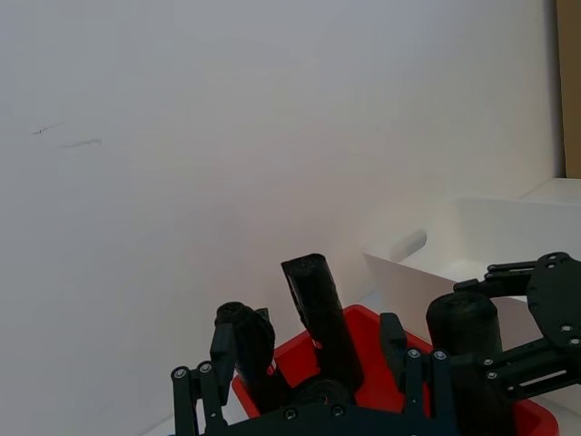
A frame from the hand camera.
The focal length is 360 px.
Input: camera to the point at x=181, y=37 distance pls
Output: About 16.3 inches from the camera.
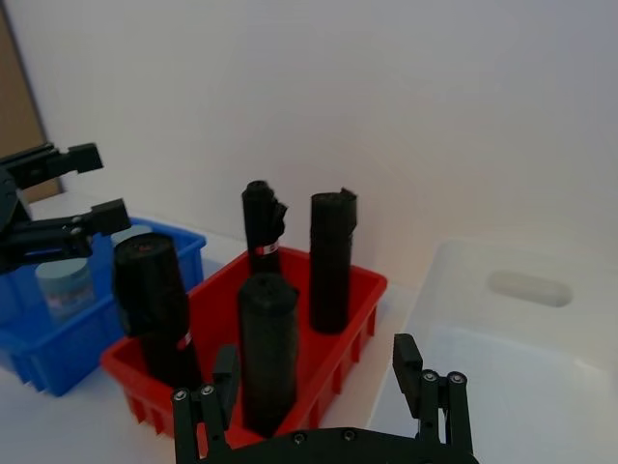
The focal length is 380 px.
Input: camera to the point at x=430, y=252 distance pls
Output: About 19.5 inches from the camera.
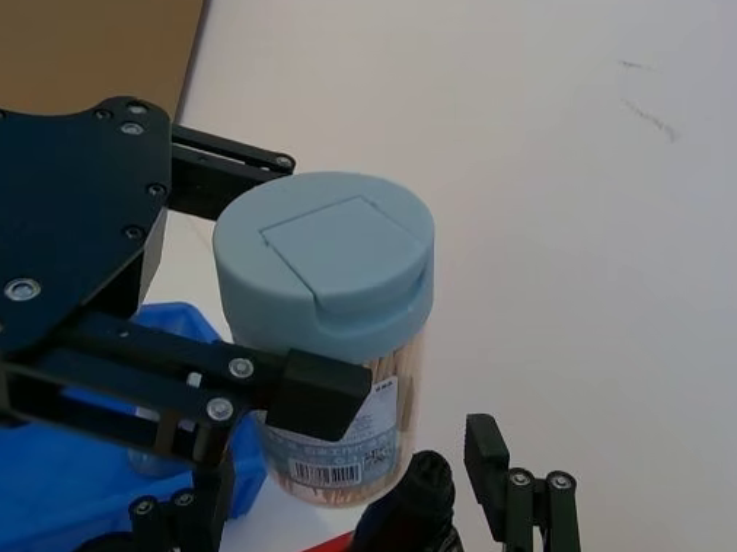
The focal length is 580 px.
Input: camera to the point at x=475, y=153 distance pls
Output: About 16.7 inches from the camera.
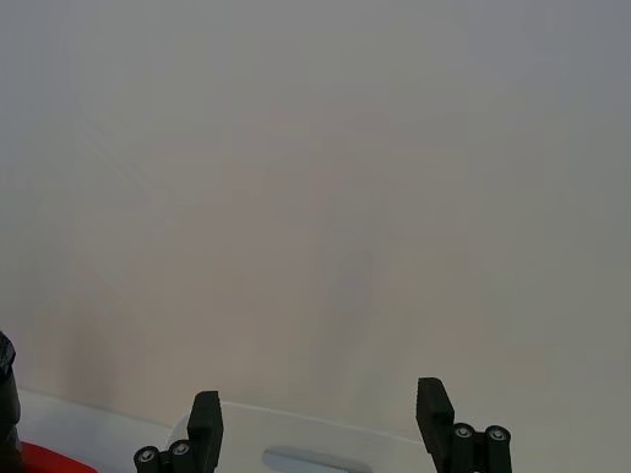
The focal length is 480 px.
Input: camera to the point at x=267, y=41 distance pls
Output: About 10.0 inches from the camera.
